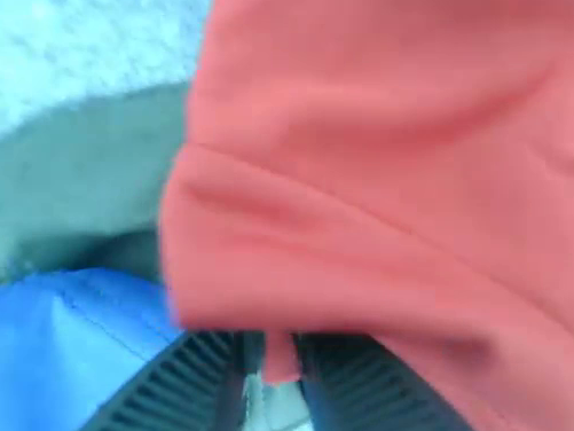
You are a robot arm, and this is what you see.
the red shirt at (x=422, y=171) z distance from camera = 13.9 centimetres
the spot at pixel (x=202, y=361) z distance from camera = 10.2 centimetres
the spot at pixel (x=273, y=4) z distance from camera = 13.0 centimetres
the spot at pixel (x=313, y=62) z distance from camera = 13.3 centimetres
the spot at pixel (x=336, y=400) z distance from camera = 9.3 centimetres
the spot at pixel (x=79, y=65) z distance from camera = 15.0 centimetres
